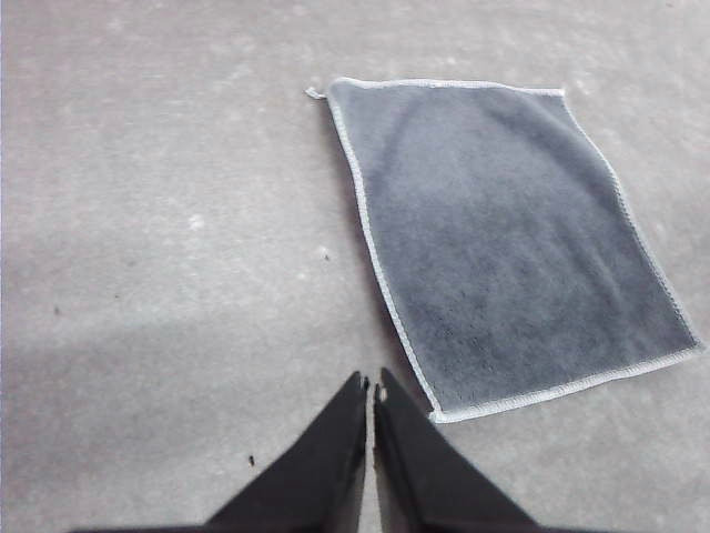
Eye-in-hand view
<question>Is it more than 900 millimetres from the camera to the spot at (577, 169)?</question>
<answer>no</answer>
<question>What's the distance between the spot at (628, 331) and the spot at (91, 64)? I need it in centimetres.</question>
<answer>40.3</answer>
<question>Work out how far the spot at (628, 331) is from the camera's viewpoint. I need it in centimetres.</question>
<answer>36.1</answer>
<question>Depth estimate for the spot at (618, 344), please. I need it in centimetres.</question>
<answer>35.4</answer>
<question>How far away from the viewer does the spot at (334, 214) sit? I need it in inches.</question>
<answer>13.1</answer>
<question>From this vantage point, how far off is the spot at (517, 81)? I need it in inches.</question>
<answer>17.5</answer>
